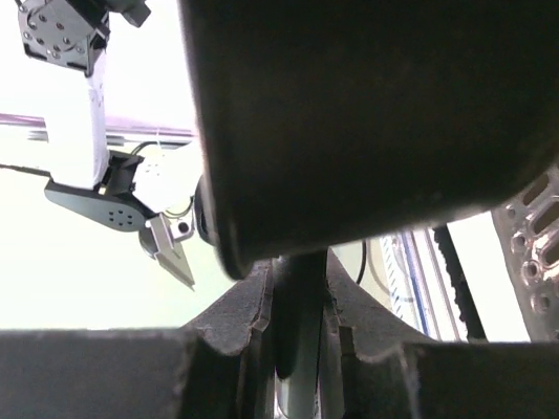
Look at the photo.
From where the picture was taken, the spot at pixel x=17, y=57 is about 78.4 cm away.
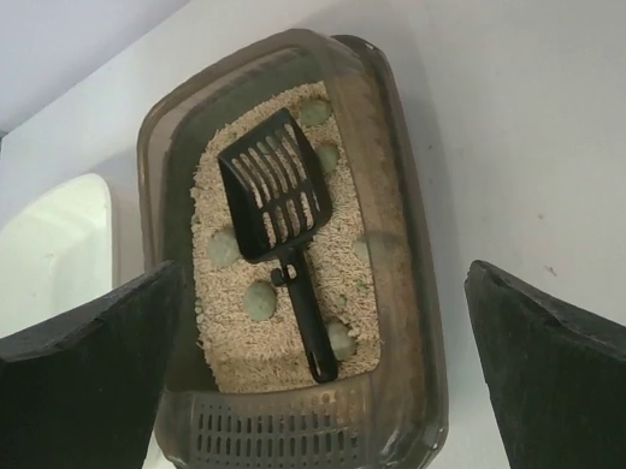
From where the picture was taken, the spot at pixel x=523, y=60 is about 36.0 cm away.
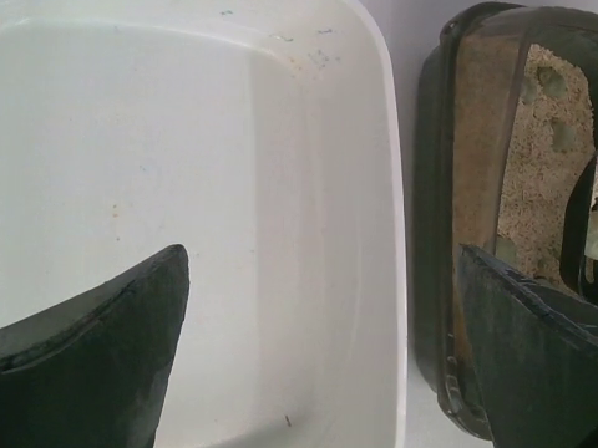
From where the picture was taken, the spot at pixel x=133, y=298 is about 11.1 cm away.
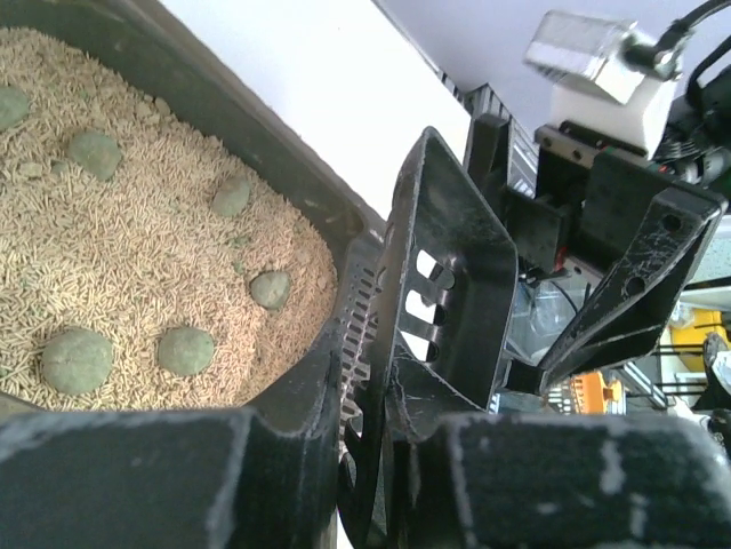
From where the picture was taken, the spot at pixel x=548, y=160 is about 24.3 cm away.
